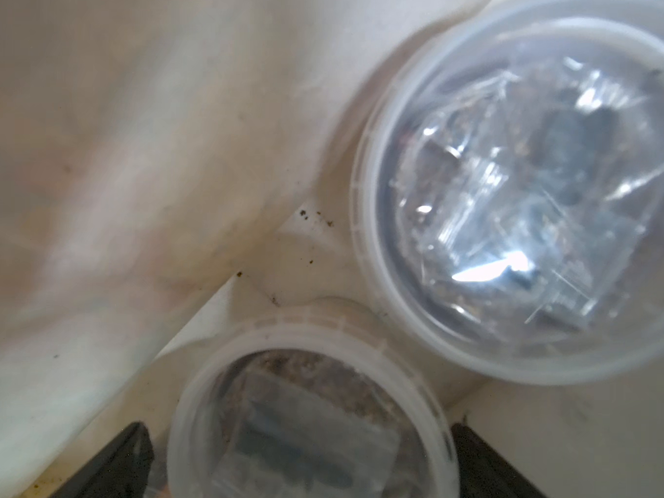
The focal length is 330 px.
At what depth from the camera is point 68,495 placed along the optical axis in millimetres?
61

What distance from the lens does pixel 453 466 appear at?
81 millimetres

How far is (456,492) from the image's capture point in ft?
0.26

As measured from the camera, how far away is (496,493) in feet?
0.24

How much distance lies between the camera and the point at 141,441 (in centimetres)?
8.5

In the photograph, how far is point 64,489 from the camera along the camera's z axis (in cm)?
6.2
